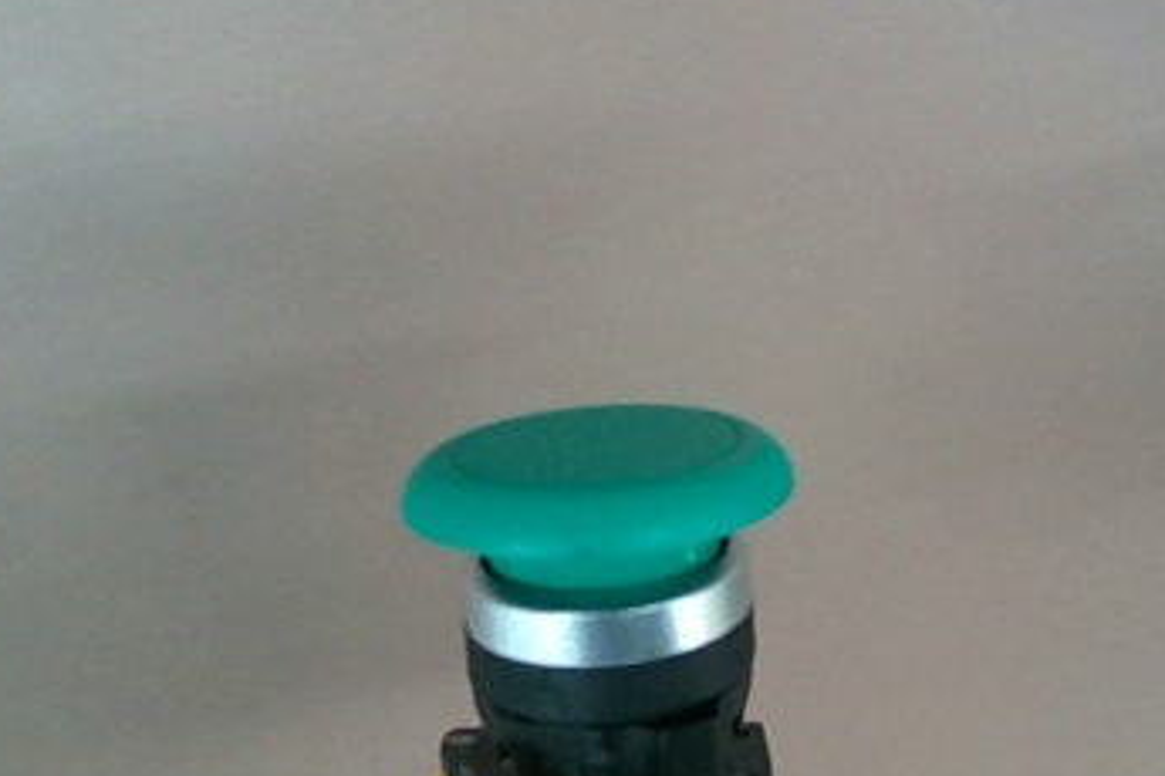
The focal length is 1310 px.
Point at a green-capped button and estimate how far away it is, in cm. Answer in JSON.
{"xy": [579, 501], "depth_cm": 12.4}
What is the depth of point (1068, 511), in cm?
31.2
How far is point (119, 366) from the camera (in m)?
0.30
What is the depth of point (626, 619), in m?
0.12
